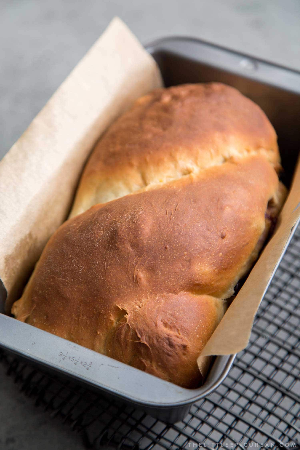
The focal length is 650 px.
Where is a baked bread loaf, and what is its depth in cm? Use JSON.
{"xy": [160, 229], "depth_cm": 38.0}
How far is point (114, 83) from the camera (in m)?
0.486
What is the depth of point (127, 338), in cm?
35.7
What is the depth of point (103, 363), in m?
0.333
